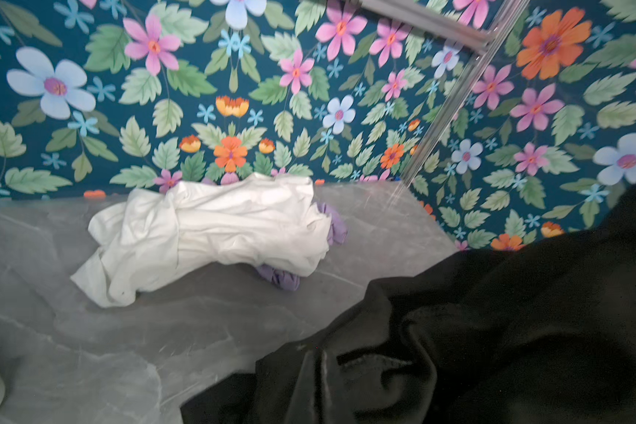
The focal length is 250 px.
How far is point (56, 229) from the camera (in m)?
0.408
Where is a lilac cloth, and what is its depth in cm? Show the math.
Position in the image: (337, 231)
Edges: (328, 205), (340, 244)
Size in the image = sqrt((340 - 328)^2 + (244 - 205)^2) = 41 px
Physical size: about 8.9 cm
Depth = focal length * physical size / size in the image = 250 * 8.9 / 41 = 54.3 cm
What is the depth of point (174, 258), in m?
0.382
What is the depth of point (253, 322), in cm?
40.5
